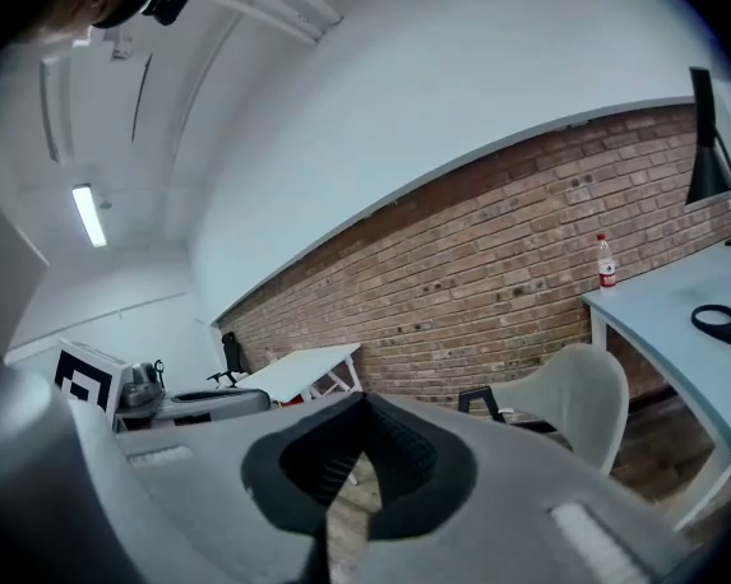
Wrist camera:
(1) As seen in the photo, which lies farther from the camera: the spot at (426, 256) or the spot at (231, 316)? Reply in plain English.
Solution: The spot at (231, 316) is further away.
(2) How far does the spot at (283, 231) lie from the point of view of this shot? Reply in plain English.
Solution: I'd say 3.9 feet.
(3) how far behind the spot at (425, 311), depth-wise, is the spot at (310, 254)? Reply in plain English.
Solution: Roughly 1.1 feet farther from the camera.
(4) camera to the spot at (207, 369) distance pls
Reply in plain English.
Solution: Close to 8.5 feet.
